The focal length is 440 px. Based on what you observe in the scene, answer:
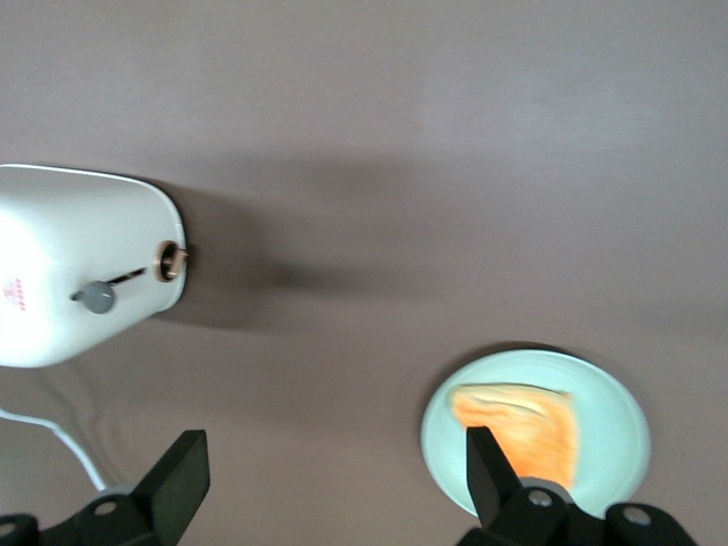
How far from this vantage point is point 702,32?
0.326m

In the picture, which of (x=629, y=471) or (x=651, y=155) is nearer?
(x=651, y=155)

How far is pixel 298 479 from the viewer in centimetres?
49.9

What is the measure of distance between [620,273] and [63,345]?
1.476 ft

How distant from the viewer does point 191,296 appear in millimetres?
462

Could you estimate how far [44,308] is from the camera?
29.7cm

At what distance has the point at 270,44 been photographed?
0.382 m

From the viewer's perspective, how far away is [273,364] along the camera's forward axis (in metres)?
0.465

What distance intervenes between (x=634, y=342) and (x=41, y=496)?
0.743 m

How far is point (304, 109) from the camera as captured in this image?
0.391 metres

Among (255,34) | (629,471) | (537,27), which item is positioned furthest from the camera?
(629,471)

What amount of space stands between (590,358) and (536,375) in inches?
2.05

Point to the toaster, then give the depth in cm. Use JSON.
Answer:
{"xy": [68, 239], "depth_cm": 30.7}

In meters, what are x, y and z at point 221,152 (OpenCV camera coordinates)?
(-0.141, -0.115, 0.415)

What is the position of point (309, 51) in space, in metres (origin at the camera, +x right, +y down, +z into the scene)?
(-0.051, -0.193, 0.378)

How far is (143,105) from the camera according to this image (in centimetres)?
41.6

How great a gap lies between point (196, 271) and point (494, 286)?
11.75 inches

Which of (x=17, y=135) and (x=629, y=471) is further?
(x=17, y=135)
